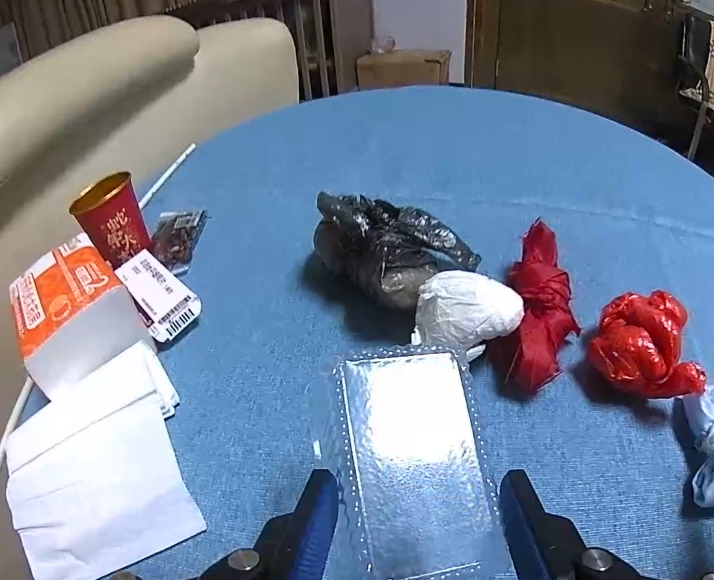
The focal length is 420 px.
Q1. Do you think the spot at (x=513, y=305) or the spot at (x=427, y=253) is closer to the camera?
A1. spot at (x=513, y=305)

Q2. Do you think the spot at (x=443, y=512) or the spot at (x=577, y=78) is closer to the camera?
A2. spot at (x=443, y=512)

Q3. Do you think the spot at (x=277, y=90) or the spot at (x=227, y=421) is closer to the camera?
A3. spot at (x=227, y=421)

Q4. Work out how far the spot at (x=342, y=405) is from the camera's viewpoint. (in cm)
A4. 12.3

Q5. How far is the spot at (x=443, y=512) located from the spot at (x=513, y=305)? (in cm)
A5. 13.4

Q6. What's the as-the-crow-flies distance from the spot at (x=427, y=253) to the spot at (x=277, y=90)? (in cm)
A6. 74.3

